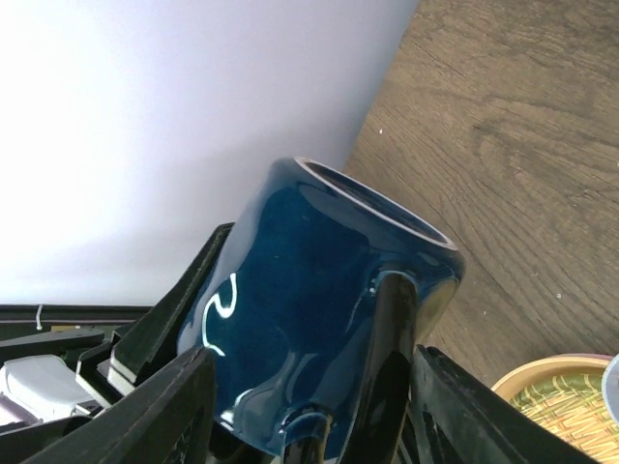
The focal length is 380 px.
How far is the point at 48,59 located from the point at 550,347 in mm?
635

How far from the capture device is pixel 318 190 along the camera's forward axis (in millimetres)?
115

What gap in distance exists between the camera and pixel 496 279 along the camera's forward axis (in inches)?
13.85

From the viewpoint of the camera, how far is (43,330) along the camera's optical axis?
69.4 cm

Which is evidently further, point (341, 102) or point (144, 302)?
point (144, 302)

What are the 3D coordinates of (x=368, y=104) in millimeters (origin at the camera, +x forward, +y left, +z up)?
(642, -103, 217)

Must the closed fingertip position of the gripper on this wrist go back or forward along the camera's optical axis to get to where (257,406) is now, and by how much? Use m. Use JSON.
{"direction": "forward", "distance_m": 0.019}

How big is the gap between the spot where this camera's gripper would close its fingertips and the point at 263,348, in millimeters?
23

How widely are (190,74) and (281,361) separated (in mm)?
521

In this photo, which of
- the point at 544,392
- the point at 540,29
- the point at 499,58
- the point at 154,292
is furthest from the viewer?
the point at 154,292

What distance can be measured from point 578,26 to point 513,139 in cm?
9.7

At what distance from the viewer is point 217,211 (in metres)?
0.695

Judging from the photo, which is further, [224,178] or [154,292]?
[154,292]

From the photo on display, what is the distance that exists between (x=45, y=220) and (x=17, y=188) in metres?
0.068

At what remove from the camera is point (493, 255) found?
1.172 ft

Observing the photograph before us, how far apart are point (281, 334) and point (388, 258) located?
3.8 cm

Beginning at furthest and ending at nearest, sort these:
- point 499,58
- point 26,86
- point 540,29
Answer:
point 26,86 > point 499,58 > point 540,29

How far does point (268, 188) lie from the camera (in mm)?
126

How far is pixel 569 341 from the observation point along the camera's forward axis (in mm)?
290

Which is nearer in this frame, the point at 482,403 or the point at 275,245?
the point at 482,403

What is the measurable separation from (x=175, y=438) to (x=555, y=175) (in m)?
0.344

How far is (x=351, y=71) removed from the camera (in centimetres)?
59.8

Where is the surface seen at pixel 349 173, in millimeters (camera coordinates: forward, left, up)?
(609, -68, 94)

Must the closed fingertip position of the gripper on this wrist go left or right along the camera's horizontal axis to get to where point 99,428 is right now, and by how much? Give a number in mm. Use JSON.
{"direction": "left", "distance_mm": 33}

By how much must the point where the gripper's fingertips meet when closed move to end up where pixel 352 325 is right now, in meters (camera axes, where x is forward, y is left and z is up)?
(0.015, -0.011, 0.007)

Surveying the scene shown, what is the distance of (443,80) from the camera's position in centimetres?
43.8

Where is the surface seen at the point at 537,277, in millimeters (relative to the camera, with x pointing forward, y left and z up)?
(317, -194, -39)
